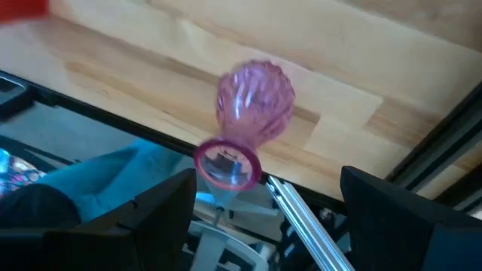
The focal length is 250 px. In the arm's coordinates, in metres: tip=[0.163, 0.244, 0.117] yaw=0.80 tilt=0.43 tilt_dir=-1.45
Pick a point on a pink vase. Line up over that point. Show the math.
Pink vase: at (252, 113)
Going straight down, the gripper lands at: (300, 65)
Offset right in the picture ≈ -0.021 m
Offset up in the picture ≈ -0.004 m
Picture right, in the arm's axes = (cos(yaw), sin(yaw)) = (cos(0.80), sin(0.80)) = (0.697, 0.717)
Picture up, in the arm's axes = (-sin(yaw), cos(yaw)) = (-0.717, 0.697)
Move = offset right × picture right + offset up × picture up = -0.021 × (0.697, 0.717) + (-0.004) × (-0.717, 0.697) = (-0.012, -0.018) m
Goal = tip + move = (0.163, 0.244) + (-0.012, -0.018) = (0.151, 0.226) m
Distance to move = √((-0.012)² + (-0.018)²) = 0.022 m
Lined up already (within 0.02 m)? 0.022 ≥ 0.02, so no
